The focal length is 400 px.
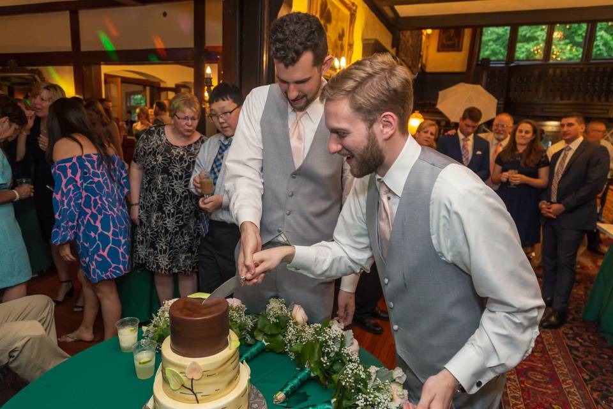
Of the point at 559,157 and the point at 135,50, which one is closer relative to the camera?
the point at 559,157

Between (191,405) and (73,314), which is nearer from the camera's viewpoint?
(191,405)

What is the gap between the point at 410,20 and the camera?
22.7 ft

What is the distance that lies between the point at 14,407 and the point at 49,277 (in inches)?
145

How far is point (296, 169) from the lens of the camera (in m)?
1.73

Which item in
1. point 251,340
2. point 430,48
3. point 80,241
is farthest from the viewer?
point 430,48

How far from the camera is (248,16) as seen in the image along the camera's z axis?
10.8 feet

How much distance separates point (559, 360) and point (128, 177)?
366 centimetres

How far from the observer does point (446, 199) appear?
109cm

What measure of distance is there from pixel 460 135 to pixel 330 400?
451 centimetres

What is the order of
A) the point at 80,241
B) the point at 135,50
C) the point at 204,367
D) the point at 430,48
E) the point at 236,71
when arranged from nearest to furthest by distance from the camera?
the point at 204,367 < the point at 80,241 < the point at 236,71 < the point at 135,50 < the point at 430,48

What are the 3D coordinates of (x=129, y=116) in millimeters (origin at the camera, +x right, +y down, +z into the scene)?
(-5388, -2679, 12227)

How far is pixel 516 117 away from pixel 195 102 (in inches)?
450

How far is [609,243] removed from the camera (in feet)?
22.3

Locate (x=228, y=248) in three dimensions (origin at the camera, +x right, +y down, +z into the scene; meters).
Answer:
(-0.51, 0.28, 2.59)

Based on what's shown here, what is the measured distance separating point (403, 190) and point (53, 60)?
7677 mm

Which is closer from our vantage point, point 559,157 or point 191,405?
point 191,405

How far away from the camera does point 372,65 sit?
3.80 feet

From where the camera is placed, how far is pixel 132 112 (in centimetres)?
1095

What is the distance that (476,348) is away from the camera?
107 centimetres

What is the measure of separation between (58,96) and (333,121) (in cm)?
316

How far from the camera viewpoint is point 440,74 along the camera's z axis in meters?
12.3

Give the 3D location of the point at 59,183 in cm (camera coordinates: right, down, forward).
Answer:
(-154, -13, 250)
